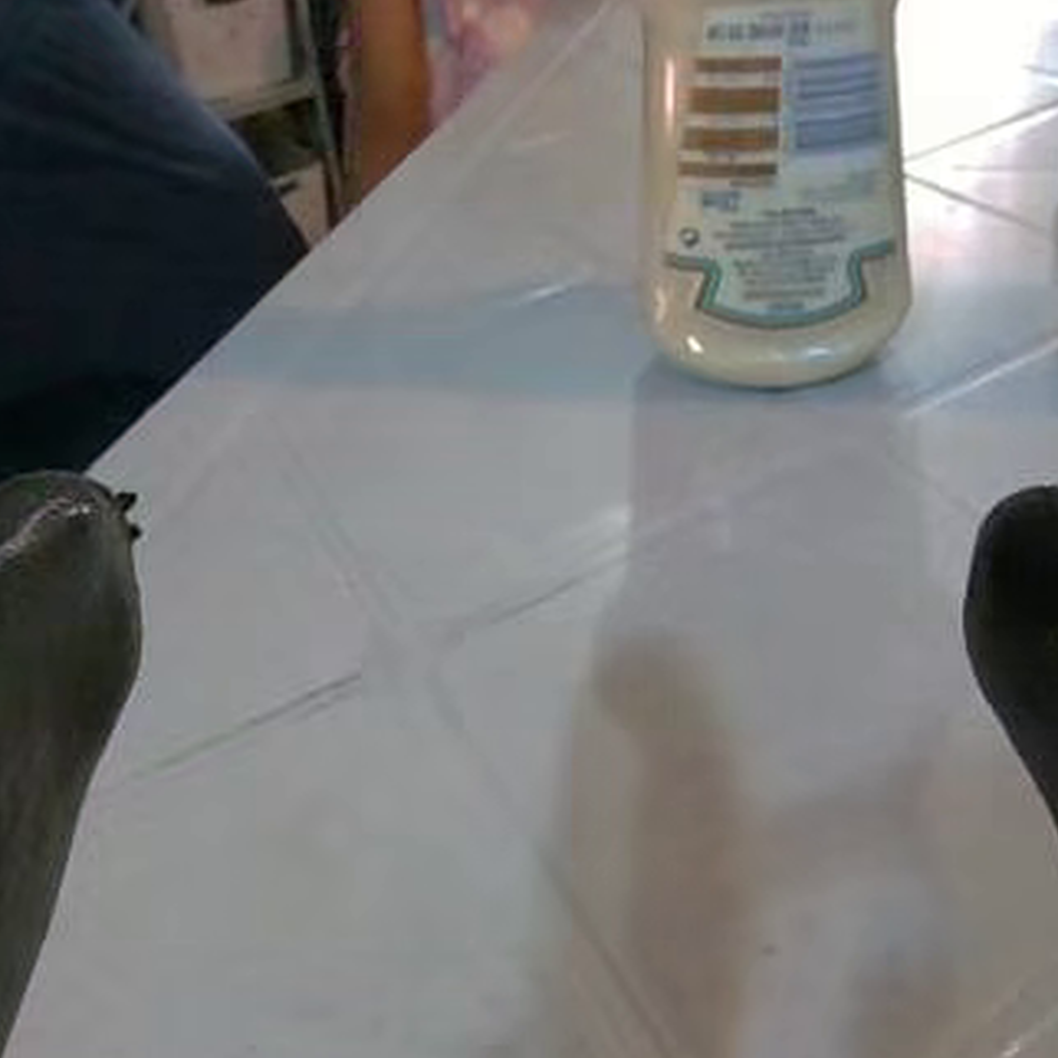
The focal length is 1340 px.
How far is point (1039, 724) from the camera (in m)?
0.094
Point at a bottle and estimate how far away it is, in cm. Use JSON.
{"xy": [777, 277], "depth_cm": 28.7}
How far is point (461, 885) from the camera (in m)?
0.192
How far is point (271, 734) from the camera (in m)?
0.223
